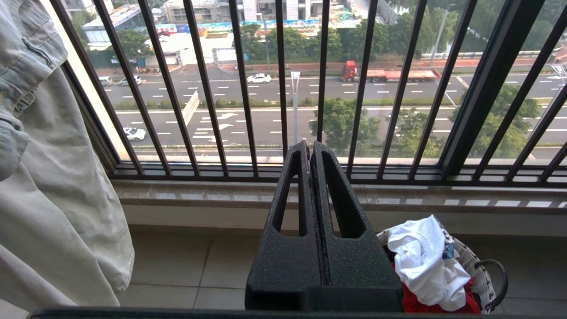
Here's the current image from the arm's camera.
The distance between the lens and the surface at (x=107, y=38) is 96.3 cm.
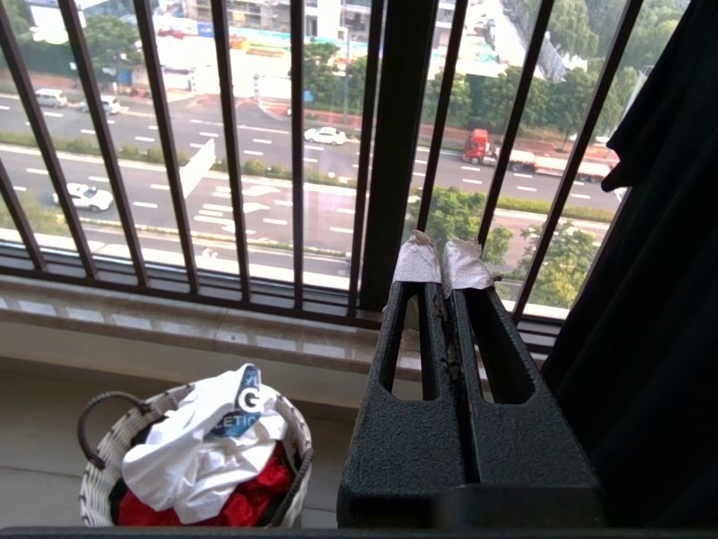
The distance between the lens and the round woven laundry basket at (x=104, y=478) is 89.7 cm.
